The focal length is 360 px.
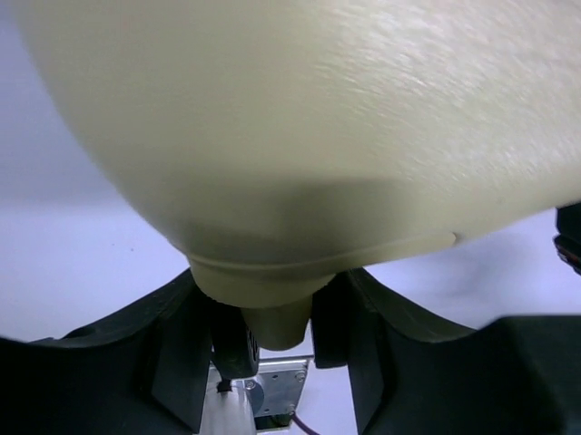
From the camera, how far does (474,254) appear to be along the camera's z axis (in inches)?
16.29

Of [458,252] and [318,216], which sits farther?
[458,252]

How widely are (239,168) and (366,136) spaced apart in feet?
0.079

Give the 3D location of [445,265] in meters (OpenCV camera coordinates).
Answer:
(0.175, 0.056, 0.410)

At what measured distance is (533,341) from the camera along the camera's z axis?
0.113 ft

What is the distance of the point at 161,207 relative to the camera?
0.243 ft

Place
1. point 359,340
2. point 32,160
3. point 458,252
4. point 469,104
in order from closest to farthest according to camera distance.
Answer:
point 469,104 < point 359,340 < point 32,160 < point 458,252

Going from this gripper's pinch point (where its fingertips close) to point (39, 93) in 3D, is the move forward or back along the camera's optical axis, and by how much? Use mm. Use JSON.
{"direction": "forward", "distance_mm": 84}

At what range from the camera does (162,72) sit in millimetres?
60

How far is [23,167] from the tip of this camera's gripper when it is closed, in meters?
0.219

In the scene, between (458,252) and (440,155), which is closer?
(440,155)

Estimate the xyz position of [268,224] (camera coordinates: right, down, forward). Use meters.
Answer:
(-0.005, 0.001, 0.073)

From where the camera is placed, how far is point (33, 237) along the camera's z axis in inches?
10.83

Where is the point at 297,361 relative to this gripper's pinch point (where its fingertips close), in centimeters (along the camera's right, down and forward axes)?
(1.1, 15.1, 27.0)

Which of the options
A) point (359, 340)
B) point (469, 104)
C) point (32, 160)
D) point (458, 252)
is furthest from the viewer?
point (458, 252)

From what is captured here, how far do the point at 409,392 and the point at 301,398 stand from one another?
0.412 meters

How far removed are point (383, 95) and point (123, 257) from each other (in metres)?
0.296

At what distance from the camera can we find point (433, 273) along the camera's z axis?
41.1cm

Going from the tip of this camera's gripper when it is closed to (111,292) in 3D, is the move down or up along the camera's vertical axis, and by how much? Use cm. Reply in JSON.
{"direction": "down", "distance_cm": 4.8}

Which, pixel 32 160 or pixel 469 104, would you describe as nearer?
pixel 469 104

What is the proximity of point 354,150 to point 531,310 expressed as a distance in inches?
22.16

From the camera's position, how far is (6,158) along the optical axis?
0.805 ft

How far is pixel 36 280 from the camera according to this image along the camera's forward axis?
0.292m

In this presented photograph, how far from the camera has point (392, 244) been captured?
0.252 ft

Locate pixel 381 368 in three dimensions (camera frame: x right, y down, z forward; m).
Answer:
(0.019, 0.033, 0.078)

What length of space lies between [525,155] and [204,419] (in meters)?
0.390

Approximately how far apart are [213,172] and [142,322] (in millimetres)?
39
